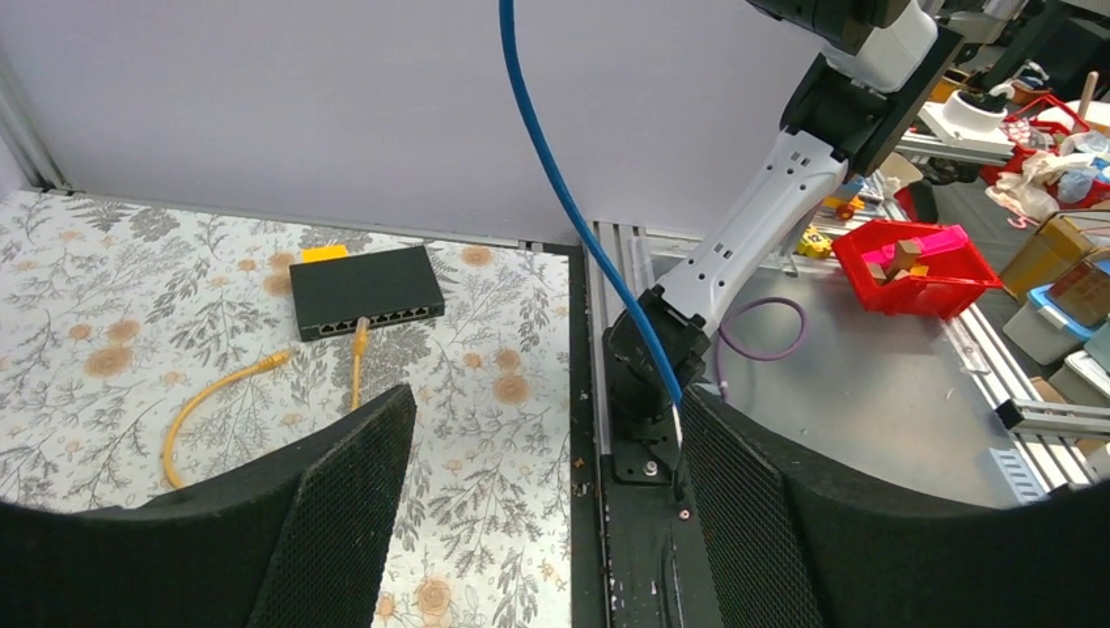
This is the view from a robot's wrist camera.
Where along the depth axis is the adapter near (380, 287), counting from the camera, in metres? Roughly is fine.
0.65 metres.
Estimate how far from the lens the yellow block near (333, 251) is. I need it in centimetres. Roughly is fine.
68 centimetres.
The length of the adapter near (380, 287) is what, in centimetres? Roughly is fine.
16 centimetres.
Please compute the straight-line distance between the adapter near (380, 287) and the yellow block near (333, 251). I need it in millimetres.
86 millimetres.
